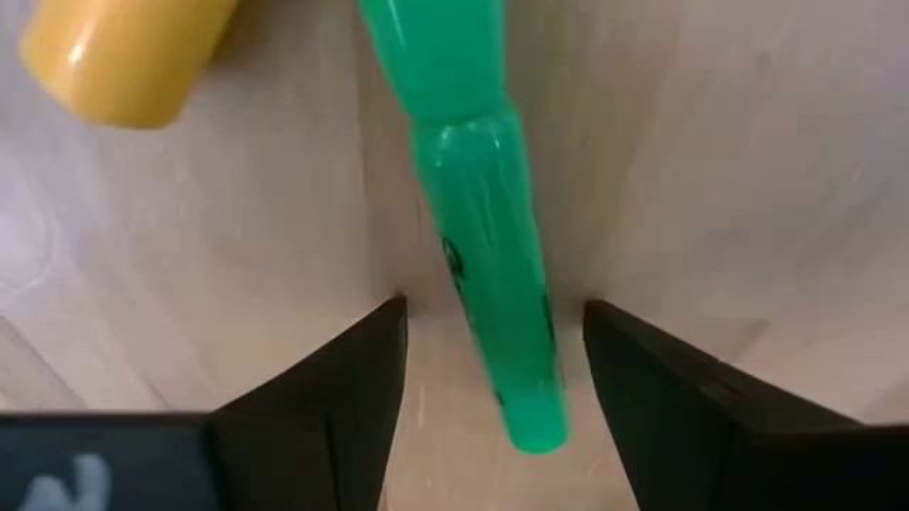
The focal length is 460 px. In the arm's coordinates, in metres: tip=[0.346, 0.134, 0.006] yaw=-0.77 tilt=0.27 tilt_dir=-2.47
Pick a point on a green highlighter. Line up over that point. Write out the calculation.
Green highlighter: pixel (436, 36)
Where the gripper would land: (500, 334)
Gap right in the image ≈ -0.013 m
Gap up in the image ≈ 0.067 m
Image right, in the arm's axes = (cos(yaw), sin(yaw)) = (cos(-0.77), sin(-0.77)) = (0.718, -0.696)
Image up, in the arm's axes = (-sin(yaw), cos(yaw)) = (0.696, 0.718)
Move = gap right × image right + gap up × image up = -0.013 × (0.718, -0.696) + 0.067 × (0.696, 0.718) = (0.037, 0.057) m
Target = tip + move = (0.346, 0.134) + (0.037, 0.057) = (0.383, 0.191) m
Distance to move = √(0.037² + 0.057²) = 0.068 m
Lined up to begin with (within 0.02 m)? 0.068 ≥ 0.02, so no
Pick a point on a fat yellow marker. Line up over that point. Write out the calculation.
Fat yellow marker: pixel (115, 51)
Where the gripper would land: (500, 334)
Gap right in the image ≈ -0.058 m
Gap up in the image ≈ 0.065 m
Image right, in the arm's axes = (cos(yaw), sin(yaw)) = (cos(-0.77), sin(-0.77)) = (0.718, -0.696)
Image up, in the arm's axes = (-sin(yaw), cos(yaw)) = (0.696, 0.718)
Move = gap right × image right + gap up × image up = -0.058 × (0.718, -0.696) + 0.065 × (0.696, 0.718) = (0.004, 0.087) m
Target = tip + move = (0.346, 0.134) + (0.004, 0.087) = (0.350, 0.221) m
Distance to move = √(0.004² + 0.087²) = 0.087 m
Lined up to begin with (within 0.02 m)? 0.087 ≥ 0.02, so no
